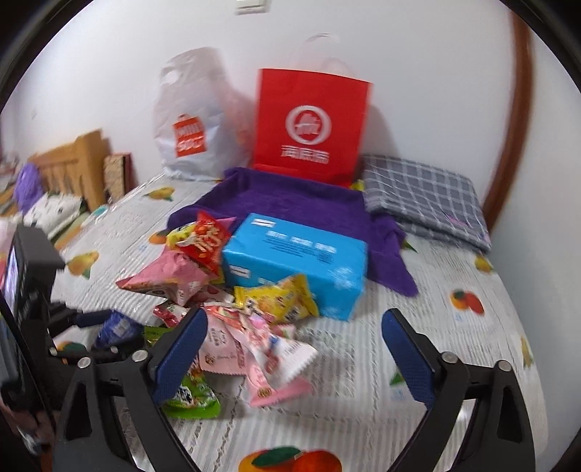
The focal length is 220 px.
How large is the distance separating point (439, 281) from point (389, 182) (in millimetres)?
250

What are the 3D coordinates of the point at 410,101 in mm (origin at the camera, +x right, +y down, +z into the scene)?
(297, -375, 427)

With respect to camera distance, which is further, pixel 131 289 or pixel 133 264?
pixel 133 264

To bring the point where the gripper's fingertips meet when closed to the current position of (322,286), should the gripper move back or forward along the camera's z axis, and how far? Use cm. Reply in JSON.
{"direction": "forward", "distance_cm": 9.4}

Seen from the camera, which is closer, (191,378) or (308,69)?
(191,378)

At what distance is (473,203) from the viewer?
451 millimetres

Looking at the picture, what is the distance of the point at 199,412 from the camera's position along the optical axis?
125mm

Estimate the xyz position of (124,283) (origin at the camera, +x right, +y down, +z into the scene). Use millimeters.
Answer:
(-170, 36, 174)

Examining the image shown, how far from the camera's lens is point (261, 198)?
1.461 ft

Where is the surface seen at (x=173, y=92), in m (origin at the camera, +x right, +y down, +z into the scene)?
(-0.260, -0.330, 0.340)

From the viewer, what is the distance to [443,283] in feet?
1.02

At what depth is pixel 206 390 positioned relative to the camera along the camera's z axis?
0.463 ft

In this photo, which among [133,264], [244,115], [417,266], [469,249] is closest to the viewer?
[133,264]

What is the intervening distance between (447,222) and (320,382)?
0.40 meters

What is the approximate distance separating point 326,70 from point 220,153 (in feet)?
1.11

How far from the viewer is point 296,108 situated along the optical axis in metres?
0.39

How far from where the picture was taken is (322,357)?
0.20m

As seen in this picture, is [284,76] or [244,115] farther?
[244,115]

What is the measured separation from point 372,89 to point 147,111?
718 mm

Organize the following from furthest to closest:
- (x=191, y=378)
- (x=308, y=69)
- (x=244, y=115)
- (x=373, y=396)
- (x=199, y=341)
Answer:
(x=244, y=115)
(x=308, y=69)
(x=373, y=396)
(x=191, y=378)
(x=199, y=341)

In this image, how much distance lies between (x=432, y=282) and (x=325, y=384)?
0.24 m

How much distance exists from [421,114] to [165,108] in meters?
0.63

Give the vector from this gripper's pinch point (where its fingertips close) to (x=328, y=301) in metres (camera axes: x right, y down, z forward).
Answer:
(0.034, 0.022, 0.103)

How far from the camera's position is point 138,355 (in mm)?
62

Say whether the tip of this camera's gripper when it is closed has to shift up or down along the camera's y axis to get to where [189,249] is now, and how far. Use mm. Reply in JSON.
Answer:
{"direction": "up", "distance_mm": 34}

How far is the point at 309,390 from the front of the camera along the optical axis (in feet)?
0.57

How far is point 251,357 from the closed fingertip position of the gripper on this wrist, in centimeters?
8.9
